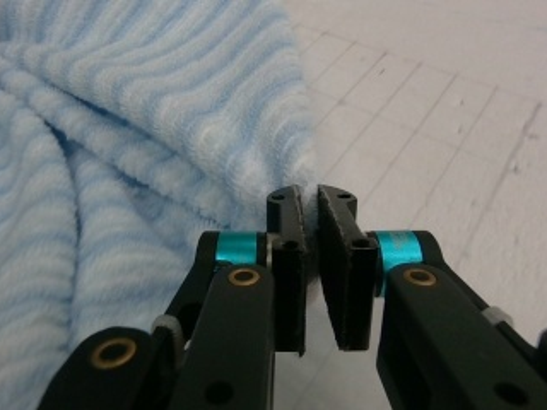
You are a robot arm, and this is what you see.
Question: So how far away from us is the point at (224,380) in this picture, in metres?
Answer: 0.047

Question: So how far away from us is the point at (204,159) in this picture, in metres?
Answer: 0.121

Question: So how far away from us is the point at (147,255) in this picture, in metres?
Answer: 0.103

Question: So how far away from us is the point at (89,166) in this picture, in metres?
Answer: 0.142

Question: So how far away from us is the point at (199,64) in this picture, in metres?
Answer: 0.184

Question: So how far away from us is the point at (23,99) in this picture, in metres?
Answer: 0.170

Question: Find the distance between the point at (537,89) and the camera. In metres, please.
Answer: 0.177

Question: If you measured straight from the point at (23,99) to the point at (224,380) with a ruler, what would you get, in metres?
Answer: 0.179

